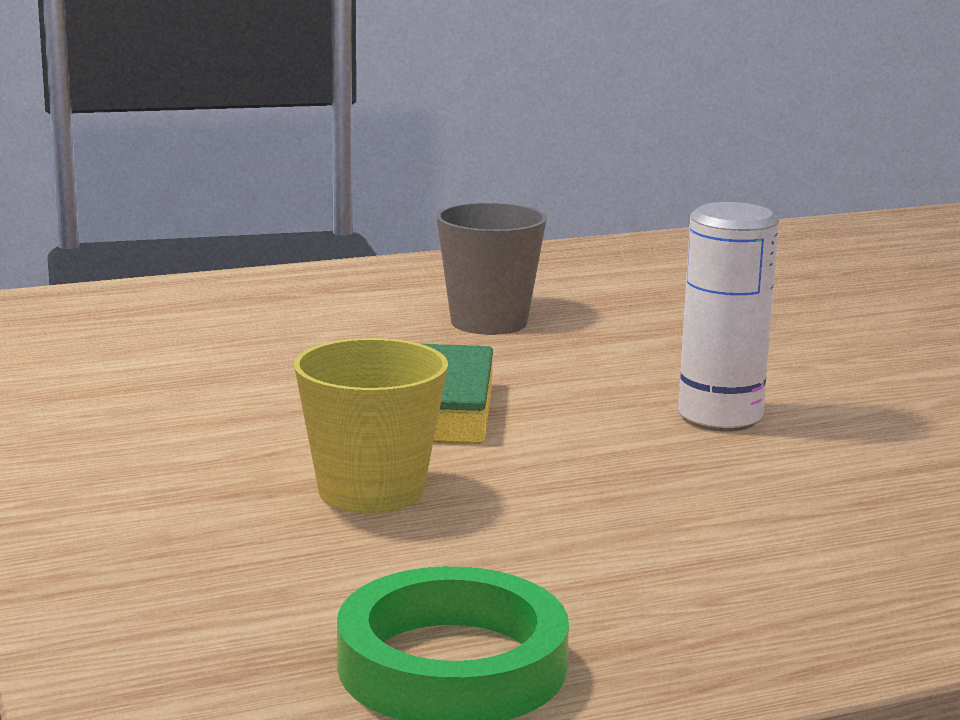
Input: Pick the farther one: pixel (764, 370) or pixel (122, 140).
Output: pixel (122, 140)
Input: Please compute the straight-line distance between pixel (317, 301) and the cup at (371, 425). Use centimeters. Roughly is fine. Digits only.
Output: 40
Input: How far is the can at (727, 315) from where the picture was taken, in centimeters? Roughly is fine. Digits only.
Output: 102
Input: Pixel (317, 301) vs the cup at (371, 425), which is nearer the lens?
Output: cup at (371, 425)
